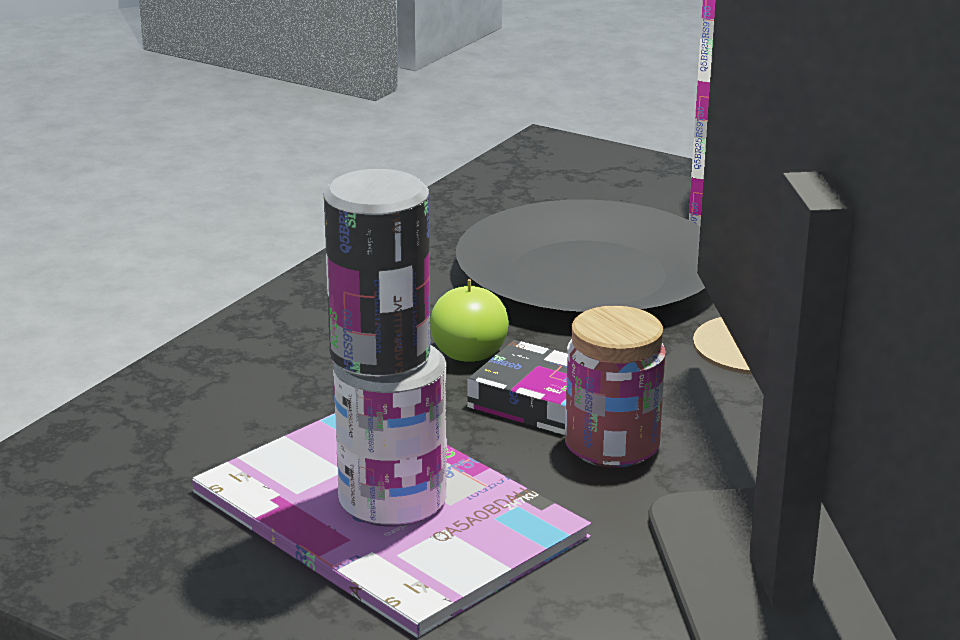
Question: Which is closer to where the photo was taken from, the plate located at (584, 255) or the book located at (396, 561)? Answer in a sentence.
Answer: Between the book located at (396, 561) and the plate located at (584, 255), the nearer to the camera turns out to be the book.

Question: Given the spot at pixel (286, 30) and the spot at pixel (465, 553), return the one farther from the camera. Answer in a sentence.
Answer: Of the spot at pixel (286, 30) and the spot at pixel (465, 553), the one farther from the camera is the spot at pixel (286, 30).

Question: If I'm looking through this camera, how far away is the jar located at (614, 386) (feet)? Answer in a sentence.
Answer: In camera coordinates, the jar located at (614, 386) has a depth of 4.0 feet.

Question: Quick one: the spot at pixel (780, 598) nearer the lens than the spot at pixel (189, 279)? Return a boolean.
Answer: True

